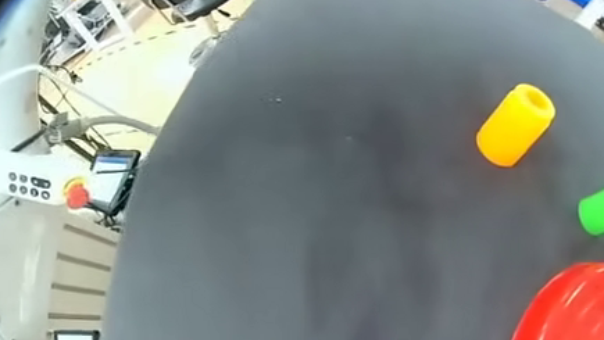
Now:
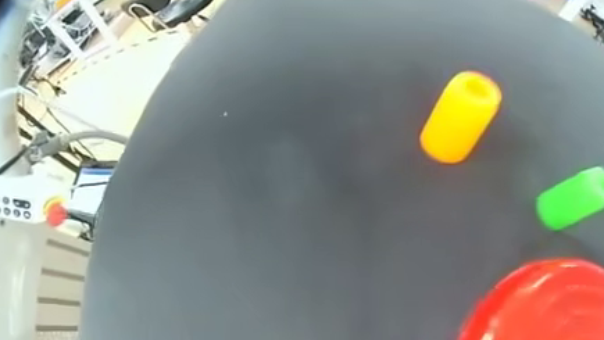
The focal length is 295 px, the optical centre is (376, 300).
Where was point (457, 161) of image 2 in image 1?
[510, 165]
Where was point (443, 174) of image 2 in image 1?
[495, 178]
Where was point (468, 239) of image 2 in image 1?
[519, 241]
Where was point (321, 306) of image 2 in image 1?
[381, 301]
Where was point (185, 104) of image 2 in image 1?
[229, 92]
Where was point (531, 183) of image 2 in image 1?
[572, 190]
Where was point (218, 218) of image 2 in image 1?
[272, 208]
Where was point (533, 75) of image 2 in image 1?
[568, 85]
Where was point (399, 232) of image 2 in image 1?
[457, 231]
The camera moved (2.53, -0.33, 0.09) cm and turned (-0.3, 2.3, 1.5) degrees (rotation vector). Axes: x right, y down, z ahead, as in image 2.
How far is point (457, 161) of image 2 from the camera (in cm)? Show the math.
Same point in image 1: (510, 165)
Lens distortion: too large to triangulate
Depth by eye ≈ 16.5 cm
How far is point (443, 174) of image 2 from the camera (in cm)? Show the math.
Same point in image 1: (495, 178)
Lens distortion: too large to triangulate
Depth by eye ≈ 16.4 cm
